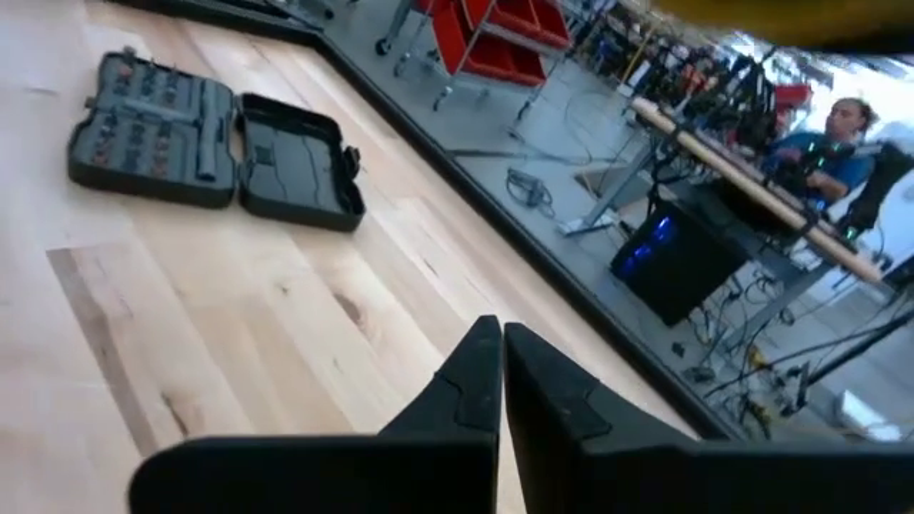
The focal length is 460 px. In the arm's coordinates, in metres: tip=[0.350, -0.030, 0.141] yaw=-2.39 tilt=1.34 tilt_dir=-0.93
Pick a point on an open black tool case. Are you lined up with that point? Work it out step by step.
Open black tool case: at (214, 136)
Spot straight below the gripper: below the picture
Error right in the picture: about -0.156 m
Error up in the picture: about 0.249 m
Picture right, in the arm's axes = (cos(yaw), sin(yaw)) = (cos(-2.39), sin(-2.39)) = (-0.731, -0.683)
Picture up, in the arm's axes = (-sin(yaw), cos(yaw)) = (0.683, -0.731)
Move = error right * picture right + error up * picture up = -0.156 * (-0.731, -0.683) + 0.249 * (0.683, -0.731) = (0.284, -0.075) m
Goal = tip + move = (0.350, -0.030) + (0.284, -0.075) = (0.634, -0.105) m
Distance to move = sqrt(0.284^2 + (-0.075)^2) = 0.294 m
Lined up (within 0.02 m)? 0.294 >= 0.02, so no
